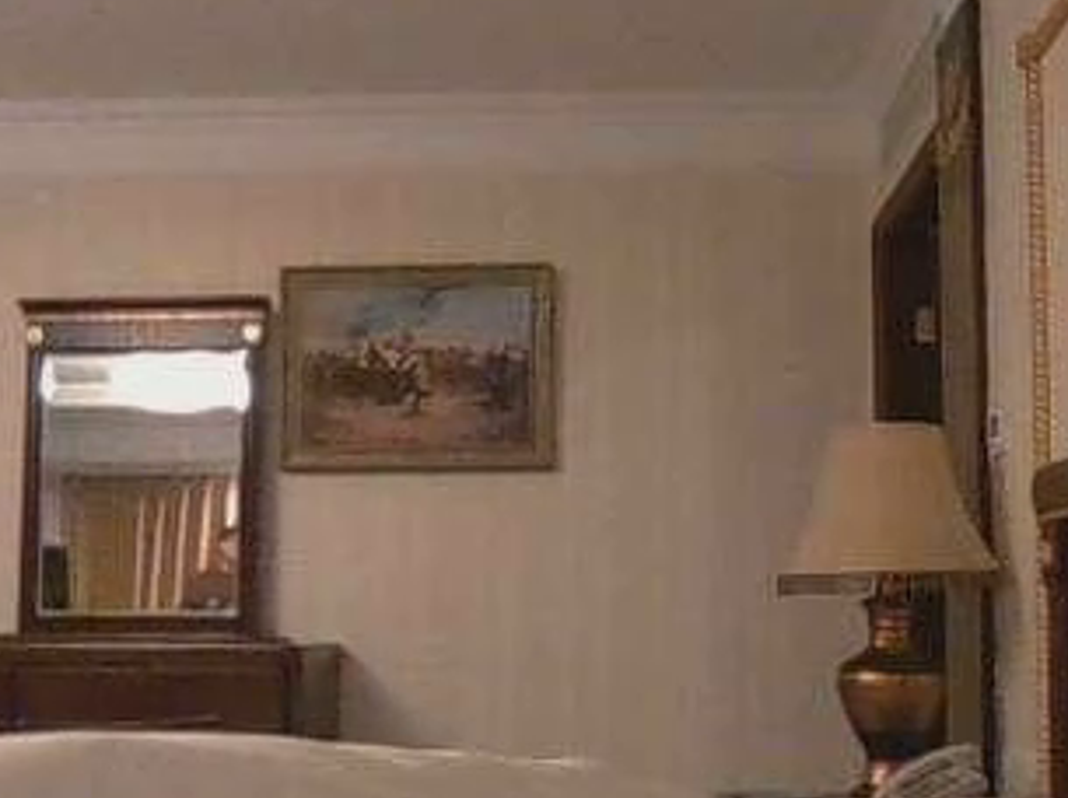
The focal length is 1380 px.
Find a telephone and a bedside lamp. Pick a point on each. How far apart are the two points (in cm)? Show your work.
Telephone: at (950, 771), depth ≈ 227.7 cm
Bedside lamp: at (887, 533), depth ≈ 246.0 cm
Difference across the image ≈ 40.1 cm
Depth difference = 246.0 − 227.7 = 18.3 cm
Straight-line distance = √(difference across the image² + depth difference²) = √(40.1² + 18.3²) = 44.1 cm
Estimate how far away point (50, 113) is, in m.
3.98
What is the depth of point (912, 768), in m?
2.33
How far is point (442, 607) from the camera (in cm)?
386.3
